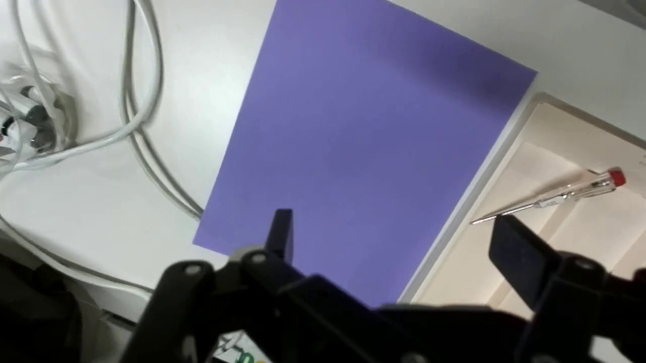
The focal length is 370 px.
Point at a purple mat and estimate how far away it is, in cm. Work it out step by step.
Position in the image: (354, 125)
Edges: (241, 105), (468, 184)
Apparent size = √((468 - 241)² + (184 - 105)²) = 240 px
True size ≈ 26.3 cm
Depth = focal length × true size / apparent size = 370 × 26.3 / 240 = 40.5 cm
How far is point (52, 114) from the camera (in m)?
0.415
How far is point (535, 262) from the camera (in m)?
0.127
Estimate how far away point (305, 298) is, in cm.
8.9
